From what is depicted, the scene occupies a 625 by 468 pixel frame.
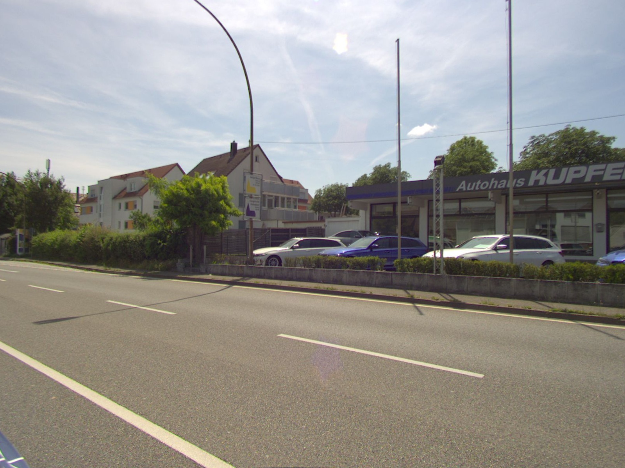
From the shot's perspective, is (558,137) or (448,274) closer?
(448,274)

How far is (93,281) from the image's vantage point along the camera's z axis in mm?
15068

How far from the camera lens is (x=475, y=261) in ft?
32.5

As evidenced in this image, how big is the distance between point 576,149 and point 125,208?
56.5m

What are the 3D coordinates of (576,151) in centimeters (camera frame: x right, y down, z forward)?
(2422, -741, 3705)

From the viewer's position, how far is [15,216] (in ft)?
162

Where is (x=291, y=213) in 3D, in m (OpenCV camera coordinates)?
(-2.13, -1.99, 39.76)

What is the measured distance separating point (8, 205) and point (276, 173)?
36.2 m

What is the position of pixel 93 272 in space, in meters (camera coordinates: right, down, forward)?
(-11.39, 1.93, 19.77)

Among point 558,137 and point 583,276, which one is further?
point 558,137

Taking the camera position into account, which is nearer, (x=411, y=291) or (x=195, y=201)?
(x=411, y=291)

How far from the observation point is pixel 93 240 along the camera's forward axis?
24444mm

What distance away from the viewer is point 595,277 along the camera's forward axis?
8422 millimetres

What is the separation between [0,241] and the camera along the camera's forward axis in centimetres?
4507

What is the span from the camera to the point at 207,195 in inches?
691

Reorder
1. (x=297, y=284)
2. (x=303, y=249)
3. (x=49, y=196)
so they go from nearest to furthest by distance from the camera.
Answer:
(x=297, y=284), (x=303, y=249), (x=49, y=196)

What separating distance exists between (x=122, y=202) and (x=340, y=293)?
56.3 m

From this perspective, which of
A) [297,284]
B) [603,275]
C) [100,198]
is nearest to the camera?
[603,275]

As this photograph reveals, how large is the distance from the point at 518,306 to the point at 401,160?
5.48m

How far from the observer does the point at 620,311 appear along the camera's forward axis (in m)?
7.33

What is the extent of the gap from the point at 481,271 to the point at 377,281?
8.90 ft

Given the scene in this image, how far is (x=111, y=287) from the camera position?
41.8 feet

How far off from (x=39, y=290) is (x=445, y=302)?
12146 mm
